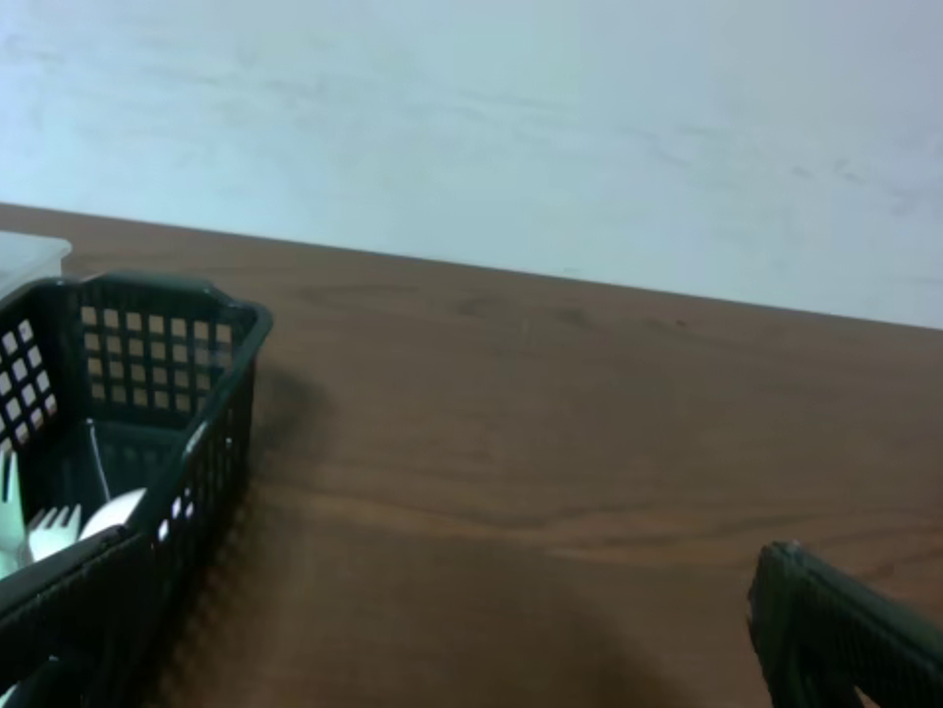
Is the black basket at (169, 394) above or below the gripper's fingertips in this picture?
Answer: above
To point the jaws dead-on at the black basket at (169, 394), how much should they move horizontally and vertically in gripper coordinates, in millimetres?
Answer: 154 millimetres to the left; 95 millimetres down
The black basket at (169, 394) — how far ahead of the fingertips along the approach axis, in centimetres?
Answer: 23.4 centimetres
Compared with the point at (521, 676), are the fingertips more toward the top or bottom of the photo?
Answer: top
